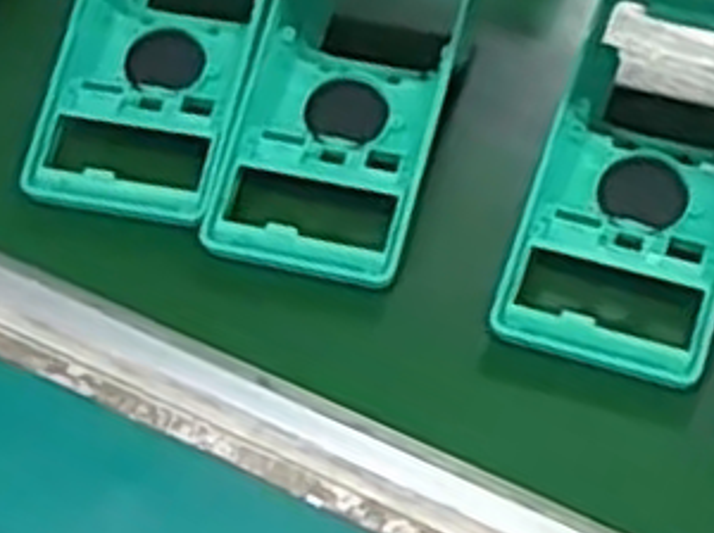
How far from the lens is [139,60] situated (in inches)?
24.93

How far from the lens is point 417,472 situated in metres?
0.51

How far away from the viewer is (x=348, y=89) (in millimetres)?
613

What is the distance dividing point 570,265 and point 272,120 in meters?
0.14

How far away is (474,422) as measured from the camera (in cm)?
54.3

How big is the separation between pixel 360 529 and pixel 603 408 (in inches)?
4.15

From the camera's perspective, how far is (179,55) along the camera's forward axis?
2.076 feet

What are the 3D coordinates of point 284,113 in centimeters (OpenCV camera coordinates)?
(-3.1, -6.5, 61.2)

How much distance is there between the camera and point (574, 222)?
0.56m

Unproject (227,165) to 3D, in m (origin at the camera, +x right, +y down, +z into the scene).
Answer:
(-0.053, -0.041, 0.592)

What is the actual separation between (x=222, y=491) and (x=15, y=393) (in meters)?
0.09

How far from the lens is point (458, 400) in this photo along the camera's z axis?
0.55m

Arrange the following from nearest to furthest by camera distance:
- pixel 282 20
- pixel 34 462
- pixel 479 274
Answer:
pixel 34 462 → pixel 479 274 → pixel 282 20

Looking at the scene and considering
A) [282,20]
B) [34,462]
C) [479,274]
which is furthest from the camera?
[282,20]

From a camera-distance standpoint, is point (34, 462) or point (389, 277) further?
point (389, 277)

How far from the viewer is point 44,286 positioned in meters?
0.57

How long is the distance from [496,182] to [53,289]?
185mm

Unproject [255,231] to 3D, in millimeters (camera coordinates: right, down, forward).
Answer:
(-40, -14, 578)

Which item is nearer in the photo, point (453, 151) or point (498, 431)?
point (498, 431)

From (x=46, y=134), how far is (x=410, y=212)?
16.0cm

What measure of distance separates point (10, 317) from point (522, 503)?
8.27 inches

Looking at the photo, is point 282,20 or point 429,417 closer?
point 429,417

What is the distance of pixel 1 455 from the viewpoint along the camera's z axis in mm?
508
